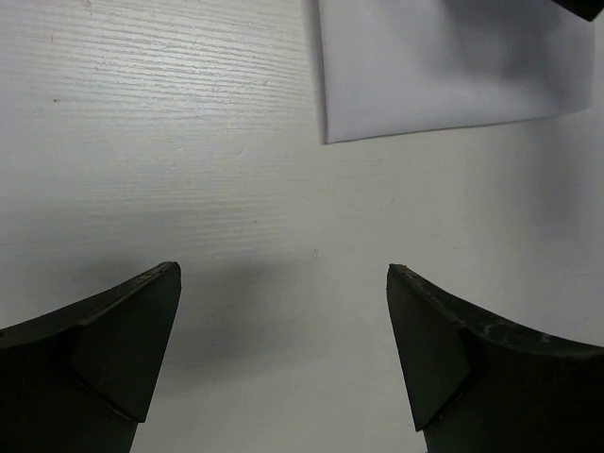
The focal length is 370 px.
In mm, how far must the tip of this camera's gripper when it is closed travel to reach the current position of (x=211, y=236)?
92

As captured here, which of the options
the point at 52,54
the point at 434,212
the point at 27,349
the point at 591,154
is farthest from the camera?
the point at 591,154

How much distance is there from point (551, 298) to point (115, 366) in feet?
1.297

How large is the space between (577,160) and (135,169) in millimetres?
365

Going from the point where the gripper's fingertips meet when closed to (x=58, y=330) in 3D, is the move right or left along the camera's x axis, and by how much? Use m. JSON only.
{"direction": "left", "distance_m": 0.046}

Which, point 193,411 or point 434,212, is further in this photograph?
point 434,212

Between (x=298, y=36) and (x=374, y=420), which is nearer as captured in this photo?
(x=298, y=36)

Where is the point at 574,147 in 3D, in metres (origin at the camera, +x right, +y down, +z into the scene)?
(0.247, -0.073, 0.323)

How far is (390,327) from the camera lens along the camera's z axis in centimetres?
29.2

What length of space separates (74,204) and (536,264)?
37.2cm

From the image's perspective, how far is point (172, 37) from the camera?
0.198m

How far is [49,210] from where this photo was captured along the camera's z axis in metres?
0.195

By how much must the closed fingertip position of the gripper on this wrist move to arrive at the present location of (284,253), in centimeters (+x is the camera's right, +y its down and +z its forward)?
(-0.2, -0.1, 9.8)

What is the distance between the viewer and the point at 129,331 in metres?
0.107

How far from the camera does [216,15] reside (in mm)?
203

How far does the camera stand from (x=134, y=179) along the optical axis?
0.676 ft

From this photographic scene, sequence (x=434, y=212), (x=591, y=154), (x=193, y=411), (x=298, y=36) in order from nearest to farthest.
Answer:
(x=298, y=36), (x=193, y=411), (x=434, y=212), (x=591, y=154)

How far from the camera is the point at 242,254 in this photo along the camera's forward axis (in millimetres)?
237

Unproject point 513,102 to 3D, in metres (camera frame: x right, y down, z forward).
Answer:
(0.173, -0.101, 0.289)

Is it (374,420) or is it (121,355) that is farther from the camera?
(374,420)

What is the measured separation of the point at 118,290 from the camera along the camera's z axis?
110mm

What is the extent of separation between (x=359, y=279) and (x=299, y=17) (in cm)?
17.7

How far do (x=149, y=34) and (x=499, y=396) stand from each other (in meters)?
0.217

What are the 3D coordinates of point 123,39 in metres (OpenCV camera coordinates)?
(-0.089, -0.099, 0.190)

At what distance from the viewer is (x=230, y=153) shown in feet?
0.726

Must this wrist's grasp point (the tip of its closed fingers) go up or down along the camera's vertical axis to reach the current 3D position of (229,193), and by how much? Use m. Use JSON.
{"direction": "up", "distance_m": 0.039}

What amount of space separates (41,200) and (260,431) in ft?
0.693
